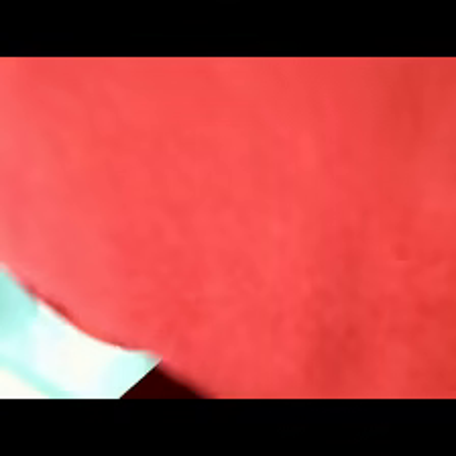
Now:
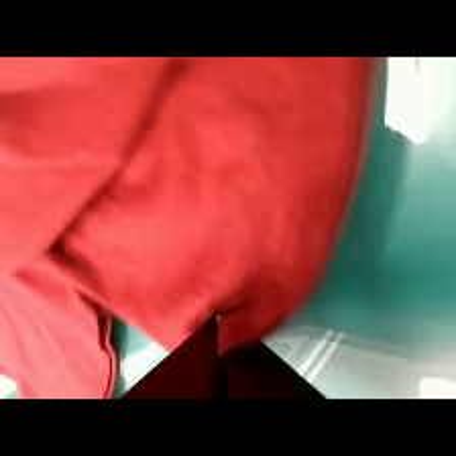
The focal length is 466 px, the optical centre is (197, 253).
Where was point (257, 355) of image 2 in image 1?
on the gripper
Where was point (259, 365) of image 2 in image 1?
on the gripper
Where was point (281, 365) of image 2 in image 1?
on the gripper
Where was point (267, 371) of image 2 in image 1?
on the gripper
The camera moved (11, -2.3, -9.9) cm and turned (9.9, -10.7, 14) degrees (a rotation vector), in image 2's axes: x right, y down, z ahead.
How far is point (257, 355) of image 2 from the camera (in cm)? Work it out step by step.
Match in image 1: it moves with the camera, so can't triangulate
Depth by eye ≈ 13.0 cm
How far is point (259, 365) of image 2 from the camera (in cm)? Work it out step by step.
Match in image 1: it moves with the camera, so can't triangulate
Depth by eye ≈ 12.3 cm
